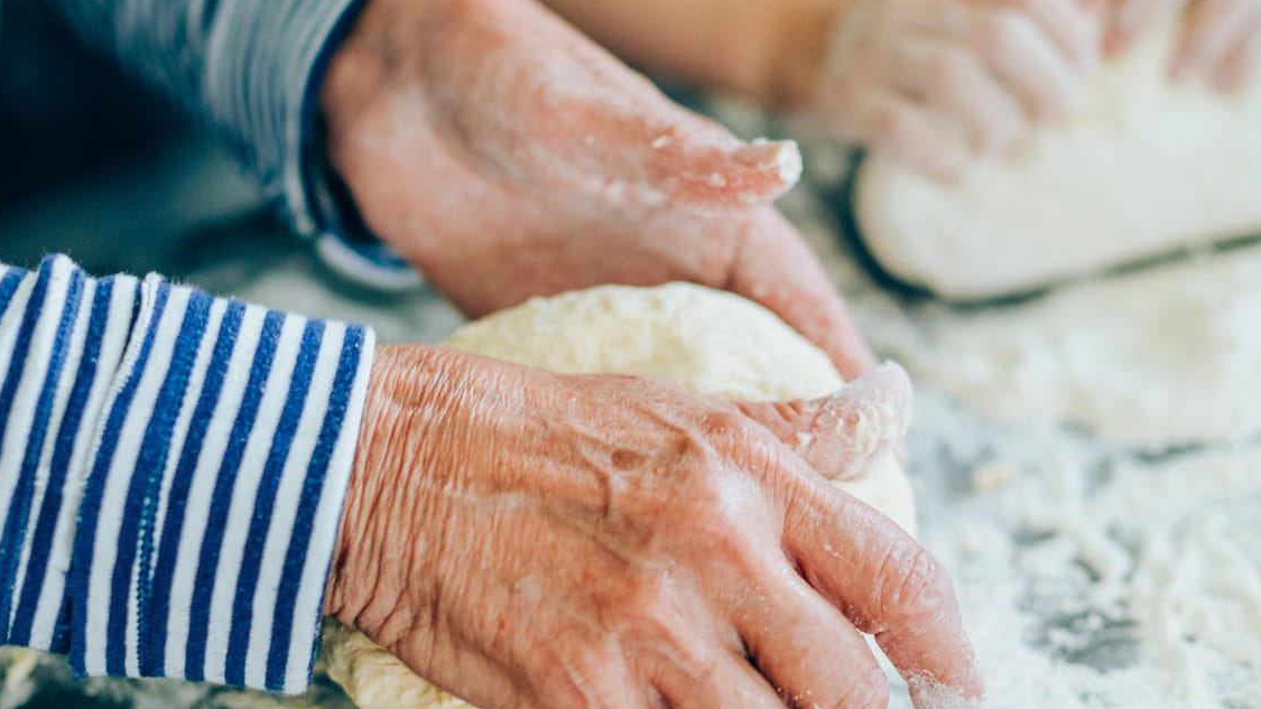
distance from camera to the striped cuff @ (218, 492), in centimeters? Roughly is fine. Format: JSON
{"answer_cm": 44}
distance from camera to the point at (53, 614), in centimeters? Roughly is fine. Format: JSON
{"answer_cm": 45}
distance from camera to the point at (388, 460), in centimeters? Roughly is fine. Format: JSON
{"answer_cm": 45}
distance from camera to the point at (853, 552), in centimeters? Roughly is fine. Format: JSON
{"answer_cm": 46}
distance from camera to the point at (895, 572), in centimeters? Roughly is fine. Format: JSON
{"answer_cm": 46}
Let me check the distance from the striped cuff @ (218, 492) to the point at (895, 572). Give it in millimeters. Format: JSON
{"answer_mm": 174}
